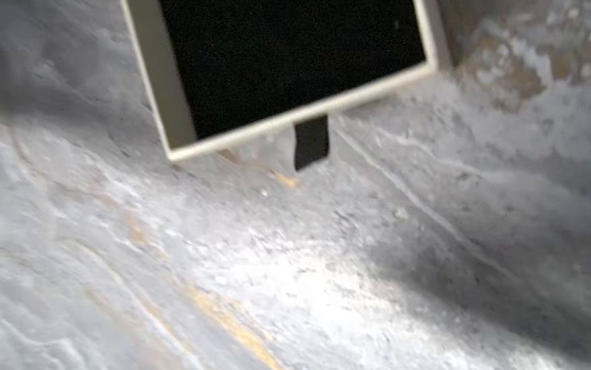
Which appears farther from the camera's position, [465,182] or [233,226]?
[233,226]

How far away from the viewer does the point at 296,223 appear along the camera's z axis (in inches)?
5.86

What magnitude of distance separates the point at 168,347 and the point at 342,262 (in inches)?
3.35

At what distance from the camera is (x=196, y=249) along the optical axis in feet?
0.552

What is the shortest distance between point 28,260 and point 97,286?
0.046 m

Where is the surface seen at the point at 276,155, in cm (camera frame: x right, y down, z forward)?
(-0.7, -0.9, 14.8)

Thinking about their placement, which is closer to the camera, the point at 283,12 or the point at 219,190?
the point at 283,12

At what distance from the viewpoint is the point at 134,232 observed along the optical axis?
0.591 feet

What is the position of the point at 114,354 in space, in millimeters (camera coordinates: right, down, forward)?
(-80, 69, 196)

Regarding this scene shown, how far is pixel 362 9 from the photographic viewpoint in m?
0.115

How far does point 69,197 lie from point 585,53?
190 millimetres

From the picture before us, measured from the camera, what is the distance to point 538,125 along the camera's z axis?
0.381ft

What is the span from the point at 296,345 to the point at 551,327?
78 millimetres

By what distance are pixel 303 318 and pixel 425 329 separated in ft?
0.131

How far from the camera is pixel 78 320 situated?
8.01 inches

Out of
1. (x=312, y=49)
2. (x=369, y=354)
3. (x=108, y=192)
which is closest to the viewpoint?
(x=312, y=49)

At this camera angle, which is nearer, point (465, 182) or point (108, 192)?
point (465, 182)

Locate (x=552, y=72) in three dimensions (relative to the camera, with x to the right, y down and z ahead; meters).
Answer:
(0.063, -0.026, 0.113)

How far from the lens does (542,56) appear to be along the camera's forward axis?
0.114 m

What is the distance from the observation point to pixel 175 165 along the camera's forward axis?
16.7cm

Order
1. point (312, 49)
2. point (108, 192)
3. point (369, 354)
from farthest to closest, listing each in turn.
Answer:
point (108, 192) → point (369, 354) → point (312, 49)

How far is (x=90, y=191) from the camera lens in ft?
0.614

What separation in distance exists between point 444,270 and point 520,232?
22mm
